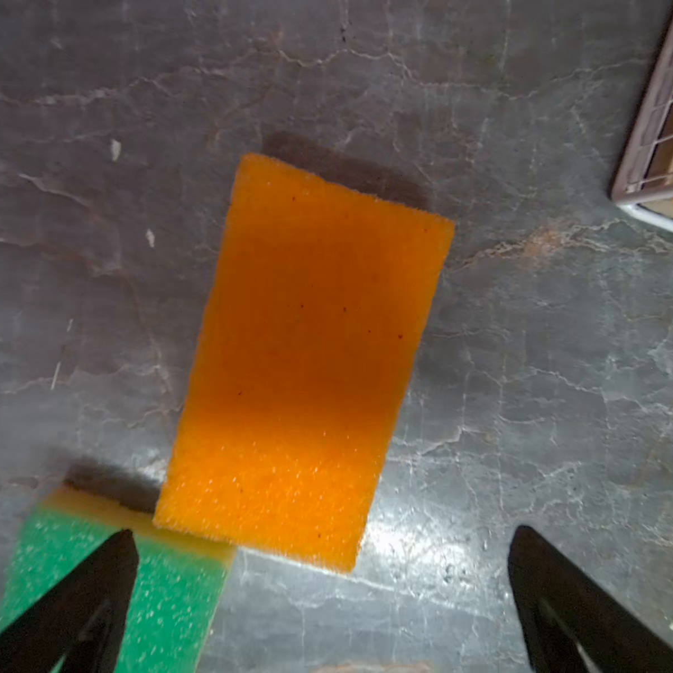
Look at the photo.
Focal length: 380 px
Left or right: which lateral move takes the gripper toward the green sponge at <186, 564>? Left
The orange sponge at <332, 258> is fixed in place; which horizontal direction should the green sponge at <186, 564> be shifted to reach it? Right
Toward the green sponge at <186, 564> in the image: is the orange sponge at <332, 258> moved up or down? Down
